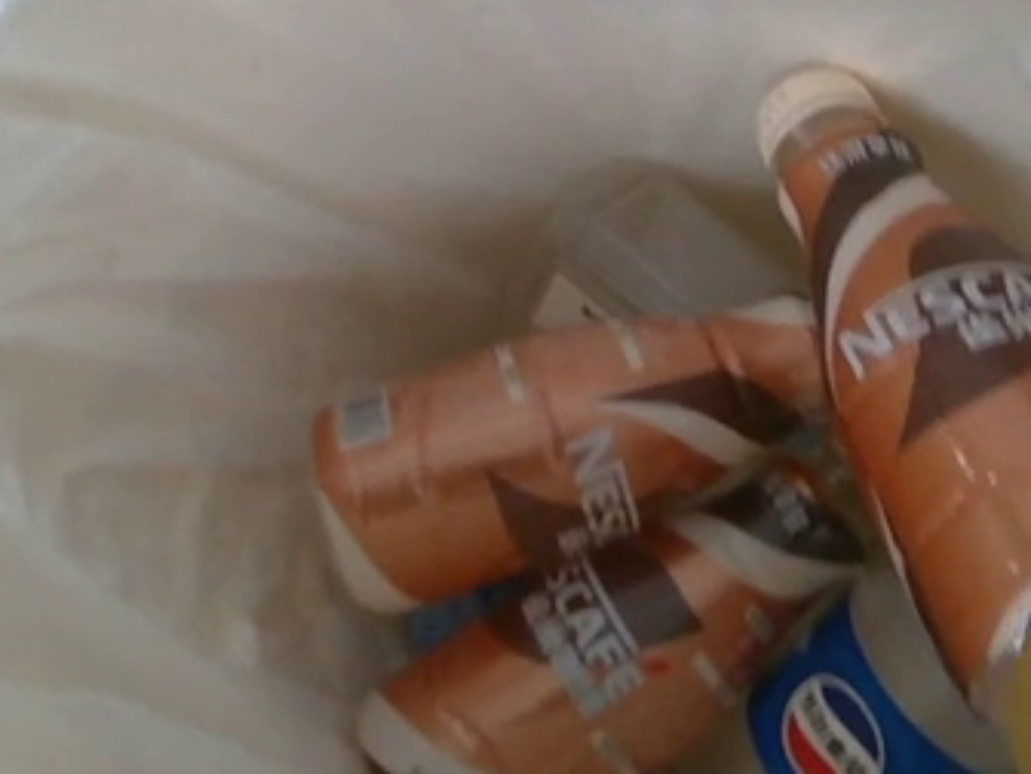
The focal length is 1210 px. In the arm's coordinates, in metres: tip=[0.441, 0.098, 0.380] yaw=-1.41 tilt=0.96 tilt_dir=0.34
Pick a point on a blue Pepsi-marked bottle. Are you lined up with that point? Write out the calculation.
Blue Pepsi-marked bottle: at (845, 738)
Spot straight below the gripper: (732, 768)
Gap right in the image ≈ 0.028 m
Gap up in the image ≈ 0.006 m
Image right, in the arm's axes = (cos(yaw), sin(yaw)) = (cos(-1.41), sin(-1.41)) = (0.160, -0.987)
Image up, in the arm's axes = (-sin(yaw), cos(yaw)) = (0.987, 0.160)
Move = gap right * image right + gap up * image up = 0.028 * (0.160, -0.987) + 0.006 * (0.987, 0.160) = (0.010, -0.027) m
Goal = tip + move = (0.441, 0.098) + (0.010, -0.027) = (0.451, 0.071) m
Distance to move = sqrt(0.010^2 + (-0.027)^2) = 0.029 m
Lined up (within 0.02 m)? 0.029 >= 0.02, so no
